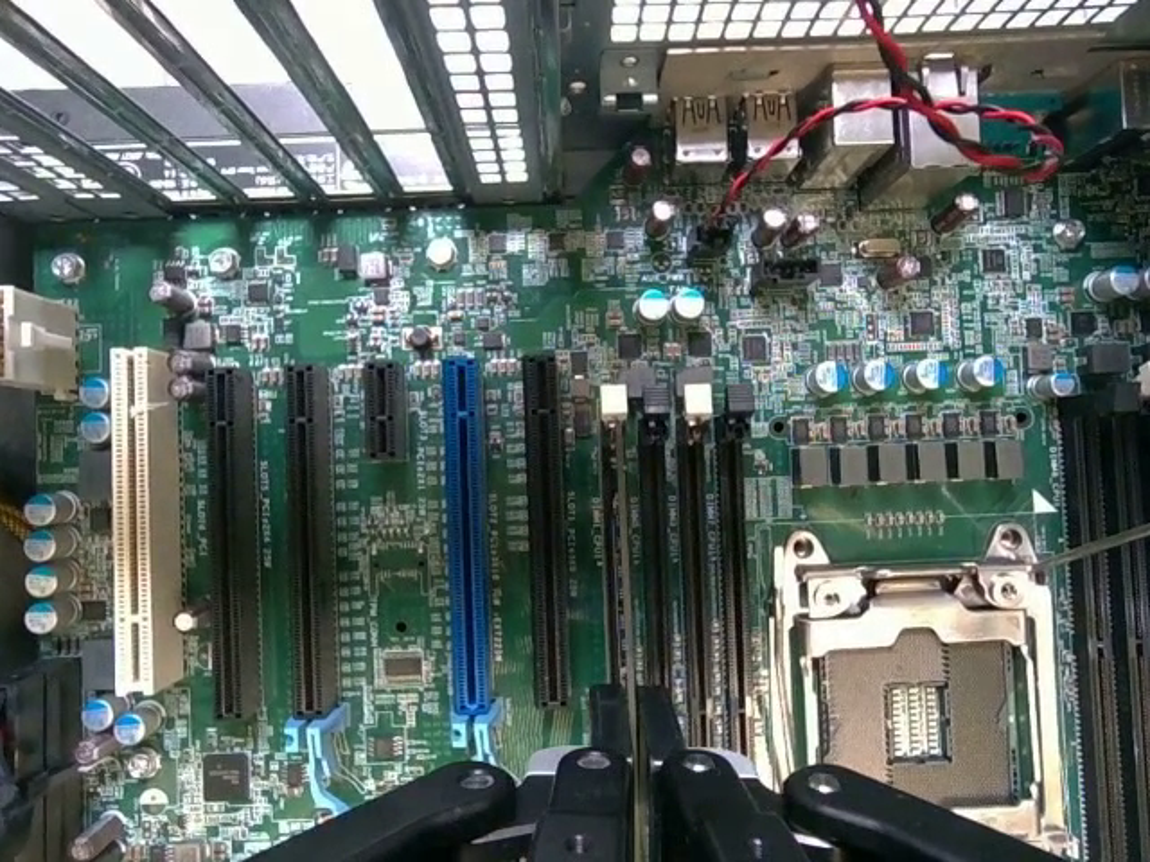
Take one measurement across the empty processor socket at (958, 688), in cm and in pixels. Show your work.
Real size ≈ 7.6 cm
Edges: (775, 695), (1057, 685)
Apparent size = √((1057 − 775)² + (695 − 685)²) = 282 px
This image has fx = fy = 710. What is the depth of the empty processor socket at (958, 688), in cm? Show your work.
Depth = focal length × real size ÷ apparent size = 710 × 7.6 ÷ 282 = 19.1 cm
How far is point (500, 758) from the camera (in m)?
0.185
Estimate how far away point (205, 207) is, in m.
0.185
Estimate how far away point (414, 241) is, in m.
0.190
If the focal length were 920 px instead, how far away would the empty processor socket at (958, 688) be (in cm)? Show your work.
Depth = focal length × real size ÷ apparent size = 920 × 7.6 ÷ 282 = 24.8 cm
